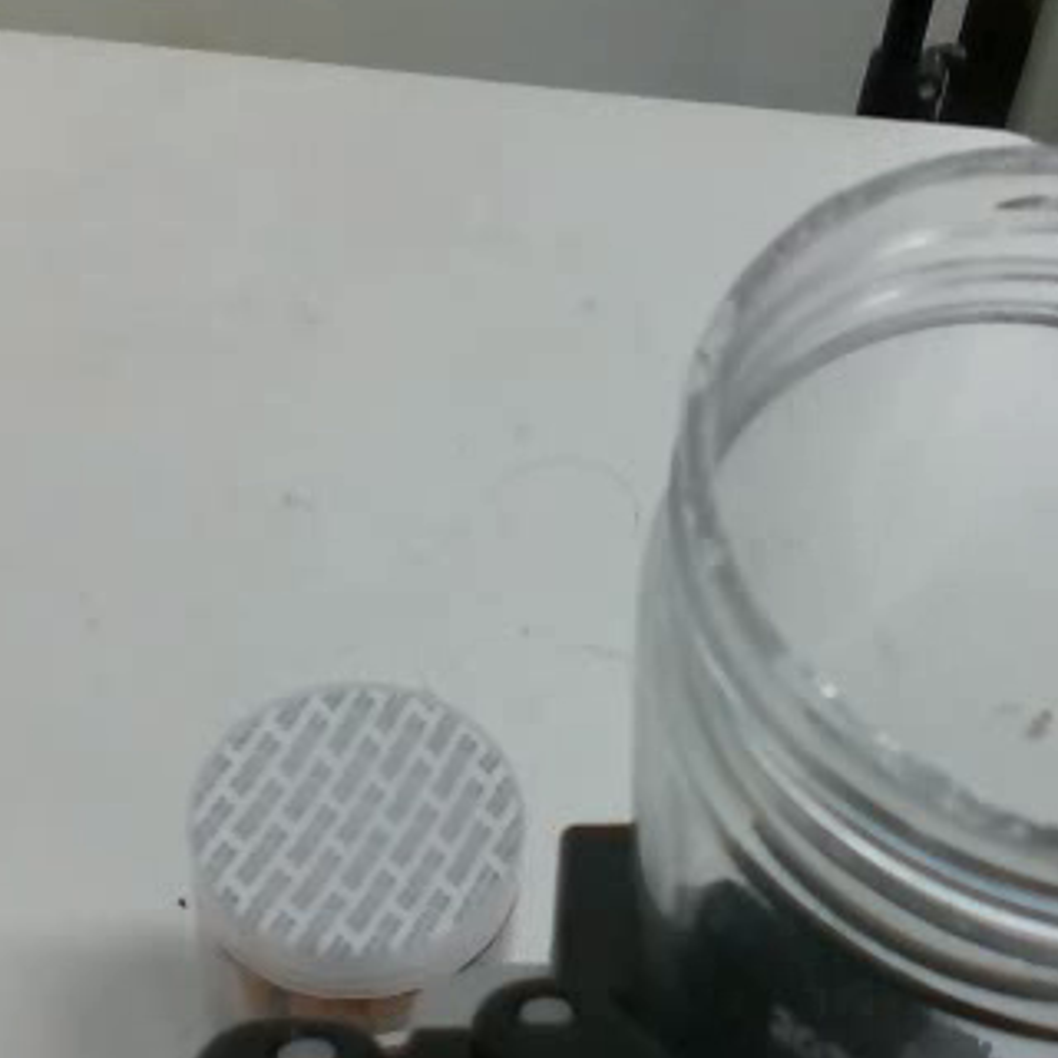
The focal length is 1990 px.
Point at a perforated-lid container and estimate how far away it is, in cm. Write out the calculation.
Position in the image: (355, 814)
Edges: (193, 857), (517, 857)
Span in pixels = 517 − 193 = 324 px
Actual span ≈ 6.0 cm
Distance from the camera = focal length × actual span ÷ span in pixels = 1990 × 6.0 ÷ 324 = 36.9 cm
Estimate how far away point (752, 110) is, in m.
0.745
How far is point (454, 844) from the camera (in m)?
0.379
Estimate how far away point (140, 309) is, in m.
0.643
